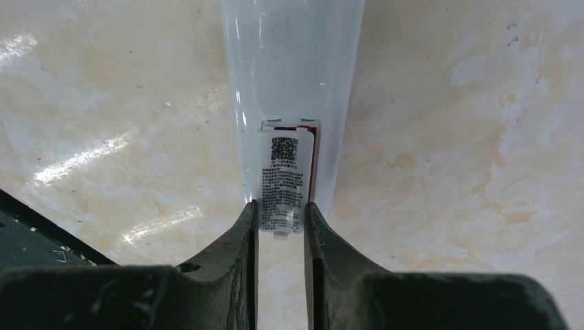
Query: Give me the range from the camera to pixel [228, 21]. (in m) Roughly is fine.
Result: The camera is separated from pixel [228, 21] by 0.10m.
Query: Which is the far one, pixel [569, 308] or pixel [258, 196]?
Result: Comparing pixel [569, 308] with pixel [258, 196], the object at greater depth is pixel [569, 308].
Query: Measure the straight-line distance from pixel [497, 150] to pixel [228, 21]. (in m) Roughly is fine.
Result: The Euclidean distance from pixel [497, 150] to pixel [228, 21] measures 0.16m.
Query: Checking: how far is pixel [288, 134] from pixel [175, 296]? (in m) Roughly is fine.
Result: The distance from pixel [288, 134] to pixel [175, 296] is 0.09m.
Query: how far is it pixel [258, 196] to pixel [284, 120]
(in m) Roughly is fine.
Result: The real-world distance between pixel [258, 196] and pixel [284, 120] is approximately 0.04m.
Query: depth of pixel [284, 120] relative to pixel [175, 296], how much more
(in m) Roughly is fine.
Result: Pixel [284, 120] is farther from the camera than pixel [175, 296] by 0.08m.
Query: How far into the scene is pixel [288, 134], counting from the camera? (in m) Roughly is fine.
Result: From the lens, pixel [288, 134] is about 0.12m away.
